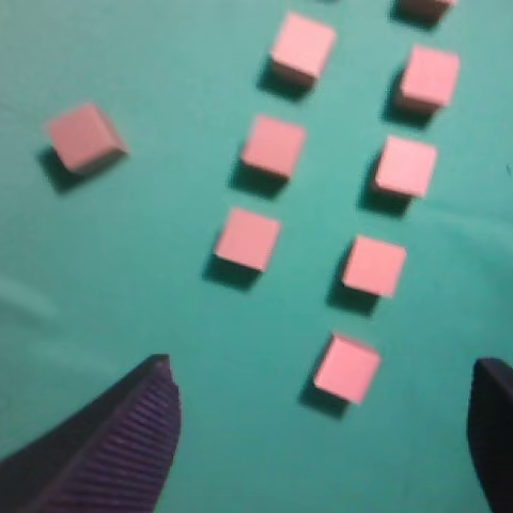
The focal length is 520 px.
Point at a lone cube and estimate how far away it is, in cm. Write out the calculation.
Pixel: (84, 138)
Edge pixels: (58, 156), (111, 123)
Apparent size = √((111 - 58)² + (156 - 123)²) = 62 px
True size ≈ 3.6 cm
Depth = focal length × true size / apparent size = 520 × 3.6 / 62 = 30.2 cm
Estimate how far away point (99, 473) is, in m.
0.080
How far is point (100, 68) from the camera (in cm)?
33.7
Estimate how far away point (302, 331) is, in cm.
33.2
